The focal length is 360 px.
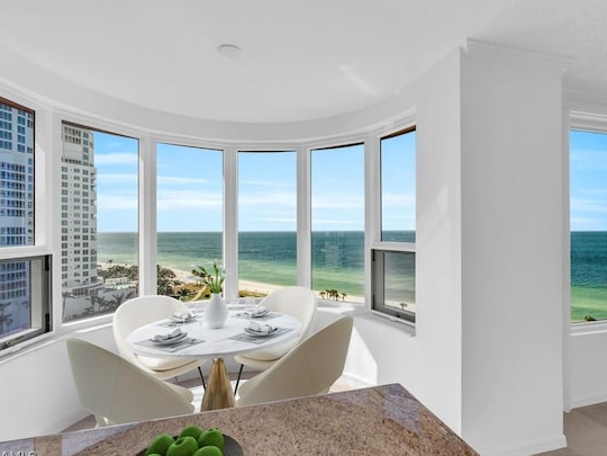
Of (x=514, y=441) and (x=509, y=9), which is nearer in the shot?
(x=509, y=9)

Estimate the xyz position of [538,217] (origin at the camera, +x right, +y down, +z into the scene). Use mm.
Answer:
(1497, -64, 2250)

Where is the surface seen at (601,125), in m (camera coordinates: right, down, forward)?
(2.54, -0.87, 3.00)

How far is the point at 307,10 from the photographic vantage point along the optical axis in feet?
6.05

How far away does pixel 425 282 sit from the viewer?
8.12 feet

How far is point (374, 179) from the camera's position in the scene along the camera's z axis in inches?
136

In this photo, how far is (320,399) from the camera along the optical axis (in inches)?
45.6

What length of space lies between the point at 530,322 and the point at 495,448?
79 centimetres

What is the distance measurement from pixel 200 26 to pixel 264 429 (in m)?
1.97

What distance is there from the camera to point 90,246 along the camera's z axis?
314 centimetres

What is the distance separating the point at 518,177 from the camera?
2.22m

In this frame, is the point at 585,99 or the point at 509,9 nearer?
the point at 509,9

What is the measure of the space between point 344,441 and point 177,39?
7.22 feet

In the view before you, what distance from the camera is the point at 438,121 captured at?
2340mm

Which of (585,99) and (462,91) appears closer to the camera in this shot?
(462,91)

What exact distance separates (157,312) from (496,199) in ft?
8.83

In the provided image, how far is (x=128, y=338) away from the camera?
2.34 meters

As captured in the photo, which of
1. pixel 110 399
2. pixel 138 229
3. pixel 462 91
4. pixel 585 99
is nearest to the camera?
pixel 110 399

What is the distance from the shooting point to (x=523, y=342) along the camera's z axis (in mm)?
2218

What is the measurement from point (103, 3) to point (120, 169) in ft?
5.85

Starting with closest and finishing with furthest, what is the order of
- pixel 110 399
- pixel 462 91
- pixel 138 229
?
1. pixel 110 399
2. pixel 462 91
3. pixel 138 229

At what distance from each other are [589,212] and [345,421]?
3140 millimetres

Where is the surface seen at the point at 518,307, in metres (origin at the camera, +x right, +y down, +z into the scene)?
(1.35, 0.50, 2.22)
